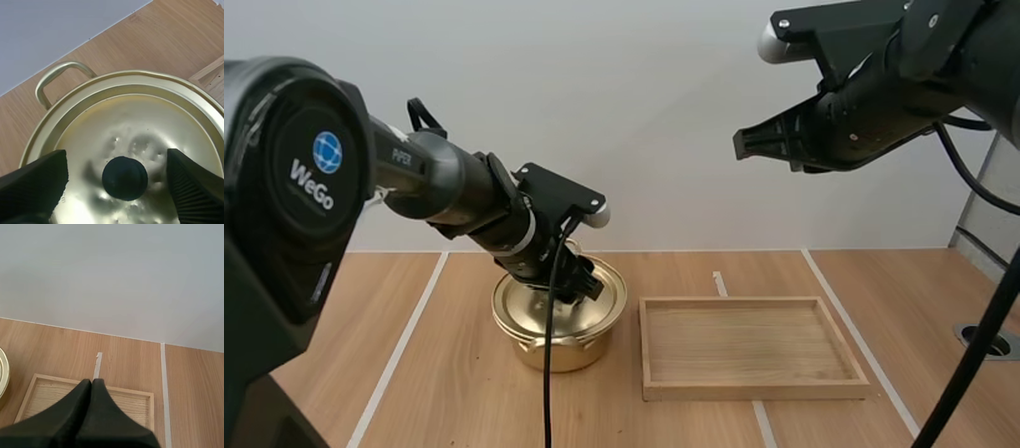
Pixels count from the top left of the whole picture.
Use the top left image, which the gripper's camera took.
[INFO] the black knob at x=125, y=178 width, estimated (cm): 3.0
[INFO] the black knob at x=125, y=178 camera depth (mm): 105
